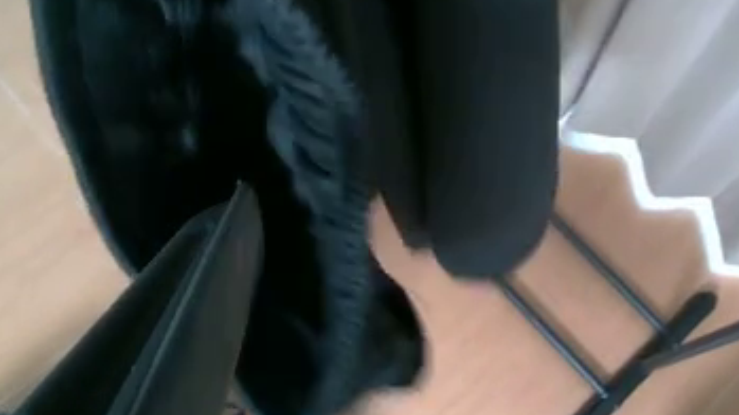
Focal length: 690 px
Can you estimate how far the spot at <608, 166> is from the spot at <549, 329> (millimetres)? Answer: Somewhere around 358 mm.
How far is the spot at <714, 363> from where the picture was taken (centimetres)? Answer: 118.0 cm from the camera.
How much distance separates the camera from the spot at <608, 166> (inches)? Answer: 52.3 in from the camera.
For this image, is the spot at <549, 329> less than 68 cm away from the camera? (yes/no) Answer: no
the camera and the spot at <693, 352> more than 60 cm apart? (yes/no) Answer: yes
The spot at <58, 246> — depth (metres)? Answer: Estimated at 1.277 m.
